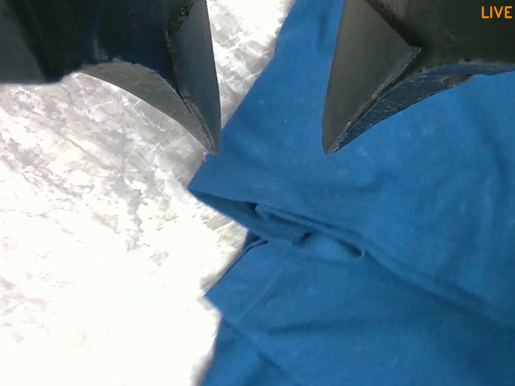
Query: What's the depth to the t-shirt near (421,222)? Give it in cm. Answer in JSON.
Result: {"result_cm": 22.4}
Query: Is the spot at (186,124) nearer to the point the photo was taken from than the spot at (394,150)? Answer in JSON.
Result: {"result": true}
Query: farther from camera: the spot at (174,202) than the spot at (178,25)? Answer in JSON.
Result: {"result": true}
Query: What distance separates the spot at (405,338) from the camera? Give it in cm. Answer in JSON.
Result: {"result_cm": 21.1}
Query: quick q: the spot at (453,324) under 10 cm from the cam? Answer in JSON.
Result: {"result": false}
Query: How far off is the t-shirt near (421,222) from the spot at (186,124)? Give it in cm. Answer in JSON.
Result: {"result_cm": 17.4}
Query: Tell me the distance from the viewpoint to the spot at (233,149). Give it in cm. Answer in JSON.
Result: {"result_cm": 22.0}
